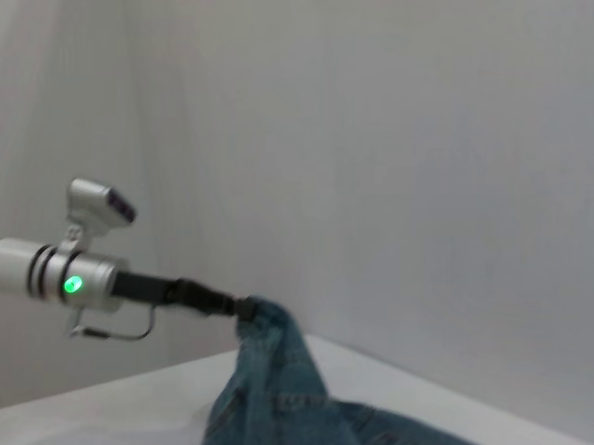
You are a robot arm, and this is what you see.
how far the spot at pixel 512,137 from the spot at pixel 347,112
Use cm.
25.8 cm
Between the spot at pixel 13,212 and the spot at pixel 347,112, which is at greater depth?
the spot at pixel 13,212
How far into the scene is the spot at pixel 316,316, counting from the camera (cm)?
91.5 cm
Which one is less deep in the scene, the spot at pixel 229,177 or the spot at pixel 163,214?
the spot at pixel 229,177
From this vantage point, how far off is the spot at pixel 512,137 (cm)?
57.1 cm
